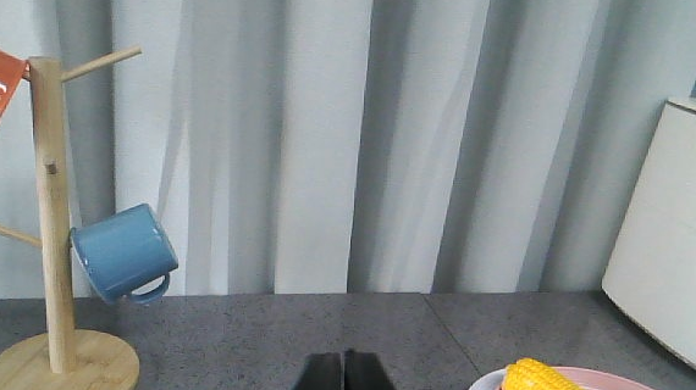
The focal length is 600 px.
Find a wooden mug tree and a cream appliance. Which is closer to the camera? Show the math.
Wooden mug tree: at (68, 374), depth ≈ 55.1 cm
Cream appliance: at (670, 266), depth ≈ 75.0 cm
Depths: 55.1 < 75.0
Closer: wooden mug tree
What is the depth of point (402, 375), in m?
0.636
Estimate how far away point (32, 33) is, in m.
0.547
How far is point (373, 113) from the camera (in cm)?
70.5
